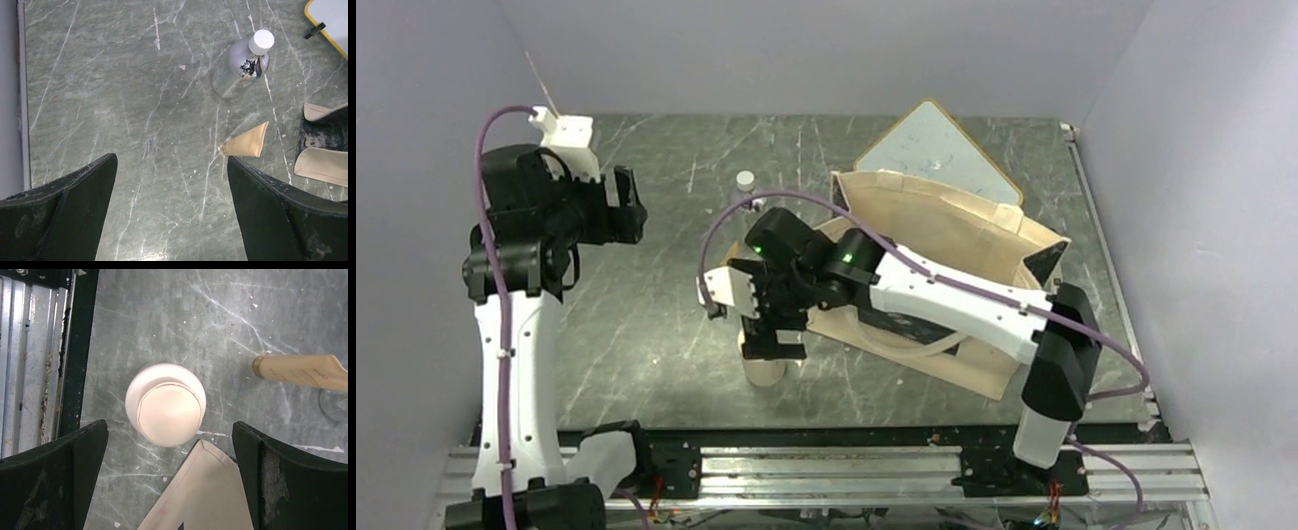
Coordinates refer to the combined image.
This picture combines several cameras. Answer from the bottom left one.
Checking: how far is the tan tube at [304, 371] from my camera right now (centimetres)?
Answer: 21.0 centimetres.
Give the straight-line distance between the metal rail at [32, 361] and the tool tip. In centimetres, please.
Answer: 23.1 centimetres.
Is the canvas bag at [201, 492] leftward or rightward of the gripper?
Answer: Right.
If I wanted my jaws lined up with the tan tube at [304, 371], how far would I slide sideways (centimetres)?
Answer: 12.8 centimetres to the right.
